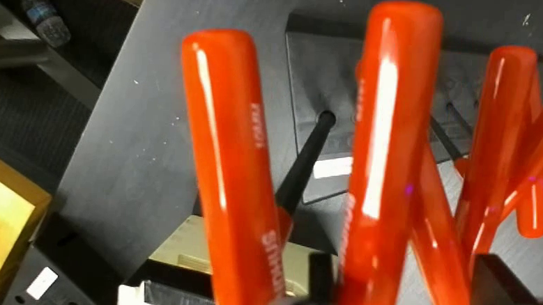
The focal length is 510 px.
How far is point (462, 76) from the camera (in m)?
0.405
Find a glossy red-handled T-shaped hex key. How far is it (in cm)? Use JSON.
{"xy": [402, 43], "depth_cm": 12.1}
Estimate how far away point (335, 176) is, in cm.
40.4
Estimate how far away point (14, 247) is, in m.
0.482
